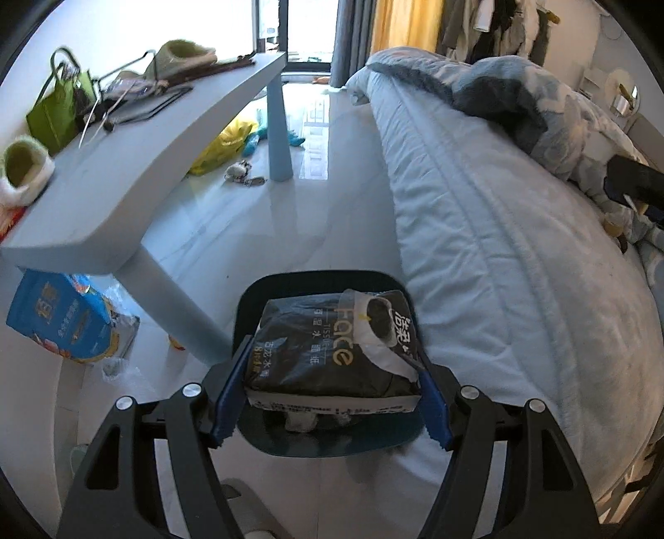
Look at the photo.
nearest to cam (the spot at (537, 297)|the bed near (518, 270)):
the spot at (537, 297)
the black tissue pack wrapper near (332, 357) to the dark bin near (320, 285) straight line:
23 centimeters
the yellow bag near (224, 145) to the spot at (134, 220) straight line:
87 centimeters
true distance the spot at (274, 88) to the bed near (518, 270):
75 centimeters
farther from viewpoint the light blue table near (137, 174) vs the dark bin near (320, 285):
the dark bin
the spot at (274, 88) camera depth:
58 centimeters
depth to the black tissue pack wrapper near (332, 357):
9 centimeters
